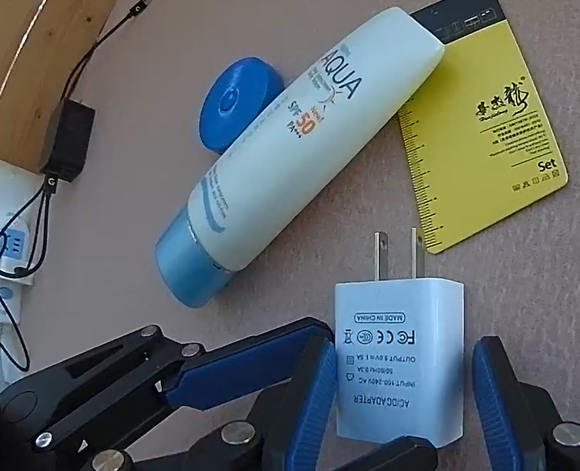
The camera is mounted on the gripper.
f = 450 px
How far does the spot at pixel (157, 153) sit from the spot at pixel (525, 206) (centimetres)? 22.1 cm.
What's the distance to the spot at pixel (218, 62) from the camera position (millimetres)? 248 mm.
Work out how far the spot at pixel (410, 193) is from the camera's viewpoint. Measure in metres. 0.142 m.
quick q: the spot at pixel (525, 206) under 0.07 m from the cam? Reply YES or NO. NO.
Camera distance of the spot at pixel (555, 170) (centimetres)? 10.9 cm.
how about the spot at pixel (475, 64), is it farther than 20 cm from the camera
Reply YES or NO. NO.
